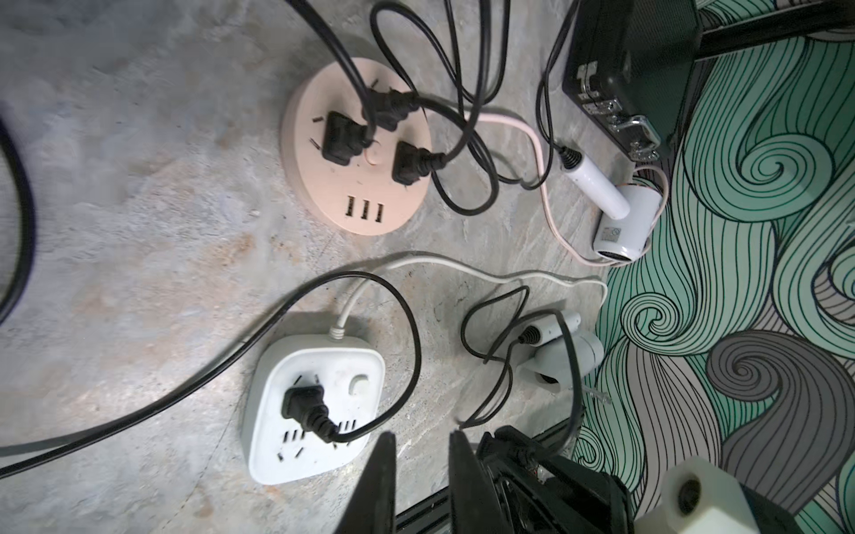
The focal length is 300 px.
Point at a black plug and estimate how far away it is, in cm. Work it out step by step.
Pixel: (345, 132)
Edges: (339, 164), (347, 117)
Apparent span = sqrt((347 - 339)**2 + (164 - 117)**2) = 48 px
Actual span ~ 2.8 cm
Distance from the camera = focal length * actual span / apparent span = 300 * 2.8 / 48 = 17.5 cm
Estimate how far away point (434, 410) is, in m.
0.355
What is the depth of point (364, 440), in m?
0.258
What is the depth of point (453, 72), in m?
0.269
